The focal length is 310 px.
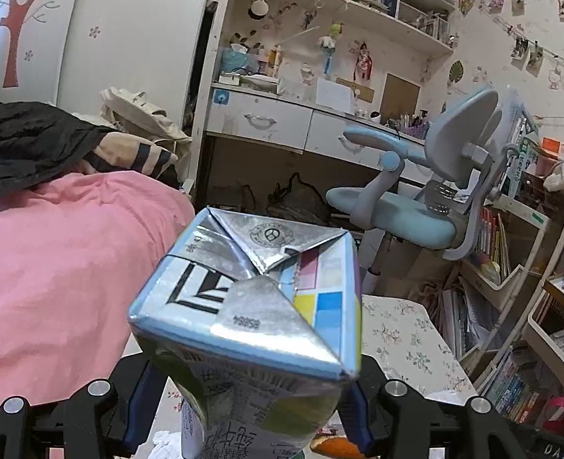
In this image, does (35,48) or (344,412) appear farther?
(35,48)

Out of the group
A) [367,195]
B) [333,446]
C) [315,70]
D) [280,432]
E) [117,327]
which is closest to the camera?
[280,432]

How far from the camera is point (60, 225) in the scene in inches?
16.19

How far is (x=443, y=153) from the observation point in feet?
2.251

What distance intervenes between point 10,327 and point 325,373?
302 millimetres

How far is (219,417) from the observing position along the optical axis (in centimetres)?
7.9

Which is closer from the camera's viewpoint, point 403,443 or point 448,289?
point 403,443

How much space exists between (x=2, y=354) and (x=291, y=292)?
0.277 metres

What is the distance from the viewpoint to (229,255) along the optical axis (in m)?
0.080

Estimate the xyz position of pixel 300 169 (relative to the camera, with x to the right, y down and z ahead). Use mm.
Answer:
(111, -349, 1793)

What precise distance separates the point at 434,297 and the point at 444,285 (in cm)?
6.2

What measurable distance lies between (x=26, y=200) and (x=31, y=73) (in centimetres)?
95.1

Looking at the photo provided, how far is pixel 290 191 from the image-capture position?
173.4 centimetres

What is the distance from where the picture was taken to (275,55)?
1.512 metres

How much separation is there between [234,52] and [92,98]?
2.236 feet

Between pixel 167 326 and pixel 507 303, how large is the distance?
1067 millimetres

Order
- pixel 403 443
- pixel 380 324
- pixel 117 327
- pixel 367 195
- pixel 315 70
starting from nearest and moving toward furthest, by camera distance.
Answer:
pixel 403 443 < pixel 117 327 < pixel 380 324 < pixel 367 195 < pixel 315 70

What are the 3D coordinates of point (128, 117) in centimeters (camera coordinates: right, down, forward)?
(-50.3, -38.7, 90.0)

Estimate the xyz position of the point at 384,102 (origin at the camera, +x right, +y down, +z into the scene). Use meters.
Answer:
(0.646, -0.781, 1.727)

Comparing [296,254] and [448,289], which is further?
[448,289]

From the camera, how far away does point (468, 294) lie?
3.148ft

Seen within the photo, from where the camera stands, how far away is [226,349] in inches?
2.31

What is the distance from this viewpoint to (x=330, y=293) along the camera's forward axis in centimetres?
7.2
